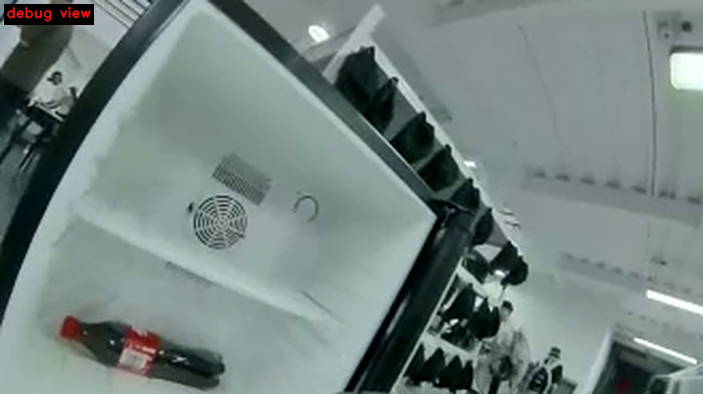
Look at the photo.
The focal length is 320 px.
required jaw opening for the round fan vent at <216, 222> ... 8 cm
